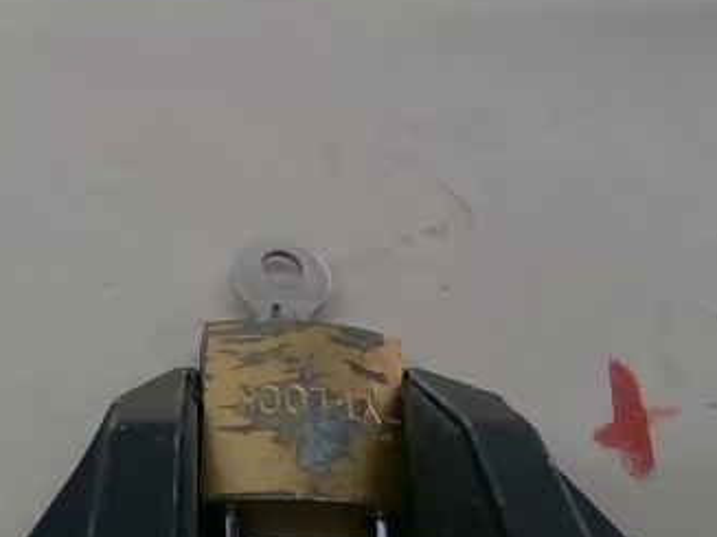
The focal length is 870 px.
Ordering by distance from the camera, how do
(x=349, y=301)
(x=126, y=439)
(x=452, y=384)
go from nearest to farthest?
(x=126, y=439) → (x=452, y=384) → (x=349, y=301)

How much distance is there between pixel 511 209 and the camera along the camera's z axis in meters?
0.139

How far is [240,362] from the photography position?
0.094 m

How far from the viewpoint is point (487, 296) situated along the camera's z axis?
0.415ft

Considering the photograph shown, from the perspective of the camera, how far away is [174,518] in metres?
0.064

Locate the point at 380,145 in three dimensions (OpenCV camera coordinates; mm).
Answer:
(3, -19, 143)

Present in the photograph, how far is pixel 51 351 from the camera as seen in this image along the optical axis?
0.106 meters

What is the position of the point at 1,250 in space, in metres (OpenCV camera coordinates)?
(-0.049, -0.003, 0.115)

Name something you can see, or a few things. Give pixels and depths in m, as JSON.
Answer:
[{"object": "red scrap", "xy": [632, 421], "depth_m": 0.116}, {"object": "small scuffed yellow-brass padlock", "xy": [299, 413], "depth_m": 0.090}]

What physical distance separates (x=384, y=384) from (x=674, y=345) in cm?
5.0

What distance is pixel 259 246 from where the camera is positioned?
12.1 cm

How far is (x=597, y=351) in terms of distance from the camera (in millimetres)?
123

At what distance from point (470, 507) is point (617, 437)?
0.158 feet

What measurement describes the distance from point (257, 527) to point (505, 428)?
2.9 cm

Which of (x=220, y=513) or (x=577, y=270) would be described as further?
(x=577, y=270)

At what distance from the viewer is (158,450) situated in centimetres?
7.1

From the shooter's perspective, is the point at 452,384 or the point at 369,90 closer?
the point at 452,384

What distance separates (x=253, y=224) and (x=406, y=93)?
42mm
